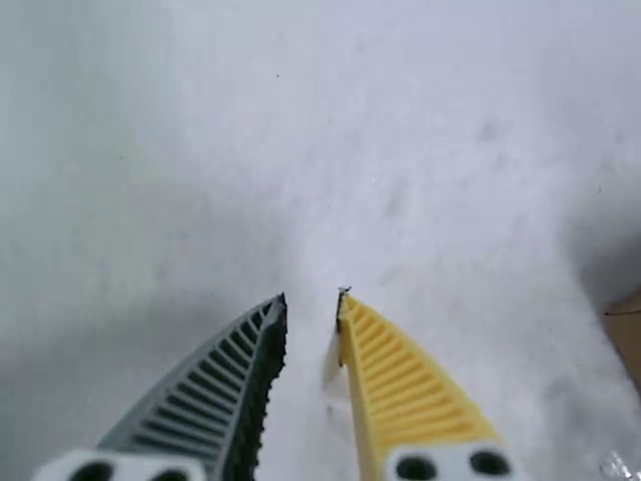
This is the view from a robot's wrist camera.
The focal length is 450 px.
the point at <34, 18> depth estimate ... 17.4 cm
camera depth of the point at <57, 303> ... 15.0 cm
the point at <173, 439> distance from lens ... 8.1 cm
